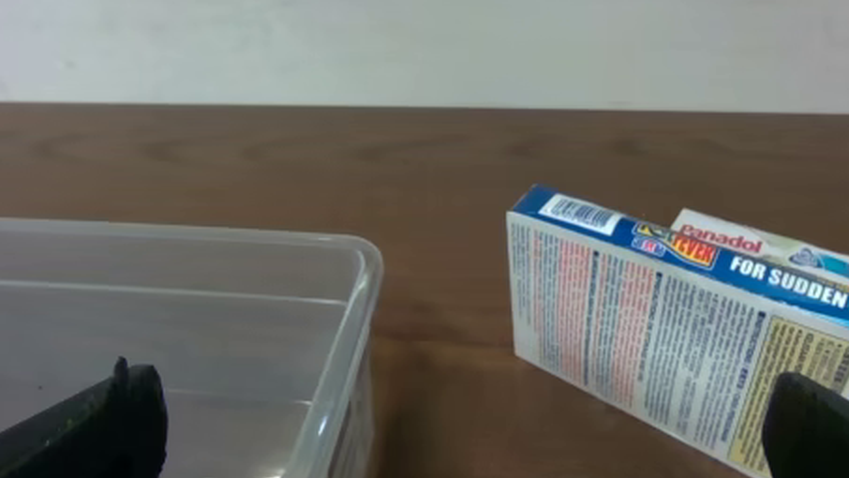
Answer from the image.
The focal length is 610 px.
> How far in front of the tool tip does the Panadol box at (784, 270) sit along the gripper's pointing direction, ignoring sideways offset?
121 millimeters
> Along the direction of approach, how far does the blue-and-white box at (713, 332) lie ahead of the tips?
121 millimeters
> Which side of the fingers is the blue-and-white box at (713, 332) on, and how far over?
Right by 96 millimeters
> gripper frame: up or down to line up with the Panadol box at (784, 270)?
Down
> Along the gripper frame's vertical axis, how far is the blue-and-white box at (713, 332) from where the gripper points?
Down by 75 millimeters
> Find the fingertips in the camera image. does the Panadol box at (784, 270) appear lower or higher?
Higher
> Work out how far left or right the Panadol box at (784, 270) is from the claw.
Right by 118 millimeters
